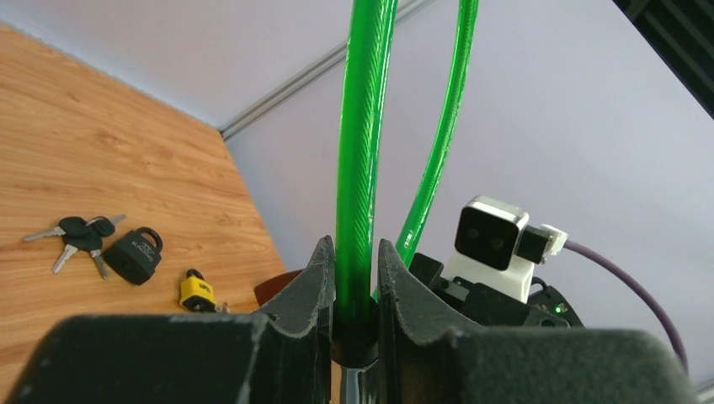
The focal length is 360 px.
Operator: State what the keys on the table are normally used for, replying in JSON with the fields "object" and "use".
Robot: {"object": "keys", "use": "opening and closing locks"}
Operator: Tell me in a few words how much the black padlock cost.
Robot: Can't tell its price from the photo.
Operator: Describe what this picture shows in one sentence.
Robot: A dark gripper with bright green tubes is seen up close in front of a wooden surface holding some keys, a black padlock and a yellow padlock, with a white and black device with a cable off to the right.
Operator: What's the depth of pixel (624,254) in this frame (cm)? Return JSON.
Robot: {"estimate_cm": 73.4}
